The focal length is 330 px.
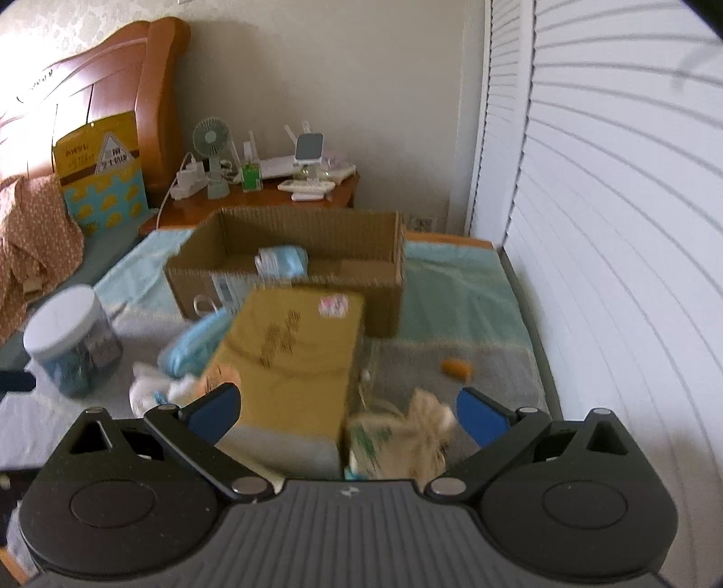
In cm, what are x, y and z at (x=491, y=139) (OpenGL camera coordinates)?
(32.6, 39.7, -66.1)

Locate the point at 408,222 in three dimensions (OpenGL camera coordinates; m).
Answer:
(0.179, 0.276, -1.019)

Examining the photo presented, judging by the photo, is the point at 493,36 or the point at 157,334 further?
the point at 493,36

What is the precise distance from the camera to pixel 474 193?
0.840 m

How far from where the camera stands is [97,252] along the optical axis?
25.41 inches

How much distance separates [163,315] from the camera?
0.342m

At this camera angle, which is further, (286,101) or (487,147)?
(286,101)

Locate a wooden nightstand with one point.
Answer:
(253, 201)

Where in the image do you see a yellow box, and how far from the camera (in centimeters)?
[294,357], 21.1 centimeters

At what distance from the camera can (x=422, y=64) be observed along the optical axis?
0.711 m

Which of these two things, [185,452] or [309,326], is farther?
[309,326]

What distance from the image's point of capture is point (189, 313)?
0.315 metres

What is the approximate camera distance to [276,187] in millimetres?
814

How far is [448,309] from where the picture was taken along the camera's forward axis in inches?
13.12

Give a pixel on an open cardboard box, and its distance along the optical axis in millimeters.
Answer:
[289, 235], 392 millimeters

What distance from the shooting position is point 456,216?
3.136 ft

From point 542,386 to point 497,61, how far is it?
0.701 metres

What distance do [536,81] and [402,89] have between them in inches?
22.51

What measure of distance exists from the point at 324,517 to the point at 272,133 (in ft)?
3.413

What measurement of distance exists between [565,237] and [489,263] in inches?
5.47
